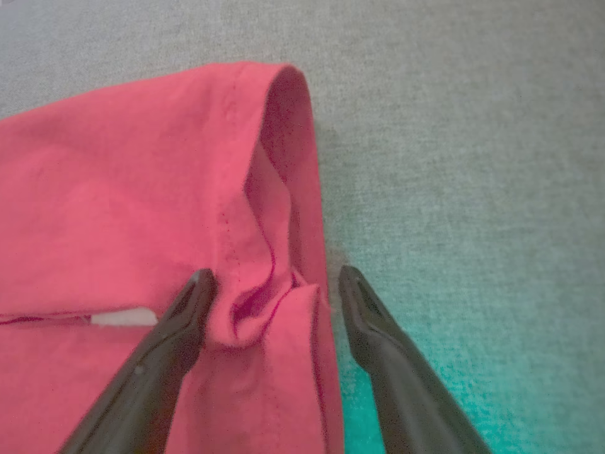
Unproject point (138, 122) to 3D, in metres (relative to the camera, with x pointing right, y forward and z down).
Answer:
(-0.060, 0.112, -0.039)

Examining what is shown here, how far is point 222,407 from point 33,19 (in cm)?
30.2

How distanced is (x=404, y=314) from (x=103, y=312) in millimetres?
98

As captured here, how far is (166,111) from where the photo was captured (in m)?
0.11

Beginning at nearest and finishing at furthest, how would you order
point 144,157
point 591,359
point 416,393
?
point 416,393
point 591,359
point 144,157

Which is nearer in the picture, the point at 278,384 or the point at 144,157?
the point at 278,384

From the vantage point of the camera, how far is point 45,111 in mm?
122

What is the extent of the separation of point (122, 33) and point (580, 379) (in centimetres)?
25.4

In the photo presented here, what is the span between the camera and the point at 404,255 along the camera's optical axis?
104 millimetres

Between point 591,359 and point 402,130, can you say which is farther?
point 402,130

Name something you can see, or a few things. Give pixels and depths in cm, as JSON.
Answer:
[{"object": "grey cushion", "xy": [497, 158], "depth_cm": 11.6}, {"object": "red garment", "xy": [57, 190], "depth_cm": 11.6}, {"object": "white label", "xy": [122, 317], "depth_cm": 9.6}, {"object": "green glow", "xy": [489, 400], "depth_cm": 8.7}]

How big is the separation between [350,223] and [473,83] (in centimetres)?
7.7

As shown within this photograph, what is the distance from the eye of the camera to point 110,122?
0.376 ft

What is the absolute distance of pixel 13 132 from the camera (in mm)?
124

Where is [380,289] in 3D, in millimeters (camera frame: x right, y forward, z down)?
(25, 100, 20)

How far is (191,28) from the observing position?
0.17m

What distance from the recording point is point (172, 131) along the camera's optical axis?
0.11 m

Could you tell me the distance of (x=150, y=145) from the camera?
0.363 feet
